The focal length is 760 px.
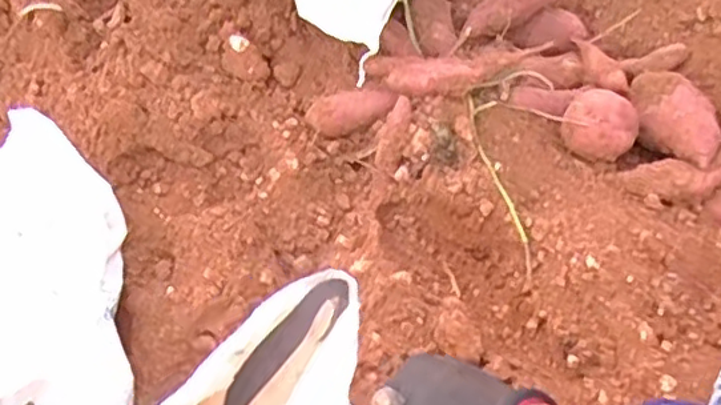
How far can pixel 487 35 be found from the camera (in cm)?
109.0

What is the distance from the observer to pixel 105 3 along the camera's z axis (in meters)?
1.226

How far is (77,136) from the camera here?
1.066m

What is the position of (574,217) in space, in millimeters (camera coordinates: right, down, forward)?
(253, 18, 897)

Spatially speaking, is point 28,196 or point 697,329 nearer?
point 697,329

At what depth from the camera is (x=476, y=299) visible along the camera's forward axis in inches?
34.94

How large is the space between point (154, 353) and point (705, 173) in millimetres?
709

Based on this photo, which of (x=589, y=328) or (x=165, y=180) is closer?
(x=589, y=328)

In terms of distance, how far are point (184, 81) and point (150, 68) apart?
0.154 feet

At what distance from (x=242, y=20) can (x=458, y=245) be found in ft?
1.586

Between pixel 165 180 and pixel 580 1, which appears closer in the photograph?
pixel 165 180

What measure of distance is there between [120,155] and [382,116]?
0.358m

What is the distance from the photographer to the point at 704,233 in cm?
94.9

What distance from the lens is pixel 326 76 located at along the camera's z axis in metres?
1.094

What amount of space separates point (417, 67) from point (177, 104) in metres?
0.318

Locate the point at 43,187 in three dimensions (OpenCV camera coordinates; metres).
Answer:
(-0.377, -0.018, 0.902)

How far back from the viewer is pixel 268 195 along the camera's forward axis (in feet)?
3.133

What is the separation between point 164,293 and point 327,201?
0.234 m

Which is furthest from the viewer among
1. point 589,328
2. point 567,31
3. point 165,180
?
point 567,31

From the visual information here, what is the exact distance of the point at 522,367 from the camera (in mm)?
812

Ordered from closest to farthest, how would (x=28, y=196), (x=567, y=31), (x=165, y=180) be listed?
(x=28, y=196) → (x=165, y=180) → (x=567, y=31)

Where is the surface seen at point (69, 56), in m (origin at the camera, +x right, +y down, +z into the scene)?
(-0.438, -0.220, 1.142)

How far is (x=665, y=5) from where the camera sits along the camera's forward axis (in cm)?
112.1
